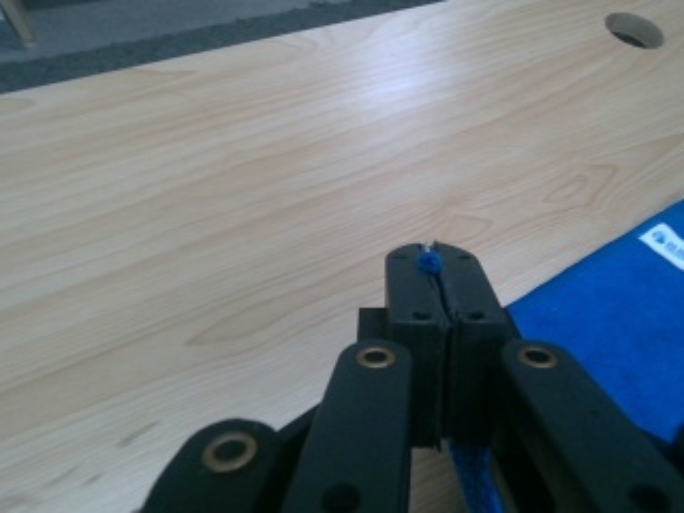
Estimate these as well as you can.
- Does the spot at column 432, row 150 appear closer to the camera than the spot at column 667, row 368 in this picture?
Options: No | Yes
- No
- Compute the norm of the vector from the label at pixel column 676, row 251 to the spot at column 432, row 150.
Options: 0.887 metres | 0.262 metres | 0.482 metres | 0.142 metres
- 0.142 metres
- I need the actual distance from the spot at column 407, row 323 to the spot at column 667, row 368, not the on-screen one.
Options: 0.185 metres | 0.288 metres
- 0.185 metres
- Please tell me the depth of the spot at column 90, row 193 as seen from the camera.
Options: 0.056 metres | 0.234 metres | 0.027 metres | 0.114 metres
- 0.234 metres
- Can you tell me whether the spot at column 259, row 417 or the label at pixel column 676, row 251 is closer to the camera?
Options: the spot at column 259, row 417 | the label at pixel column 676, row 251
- the spot at column 259, row 417
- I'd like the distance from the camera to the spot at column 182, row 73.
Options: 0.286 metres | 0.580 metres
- 0.286 metres
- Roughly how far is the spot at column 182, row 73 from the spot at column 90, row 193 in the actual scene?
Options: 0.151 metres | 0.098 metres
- 0.098 metres
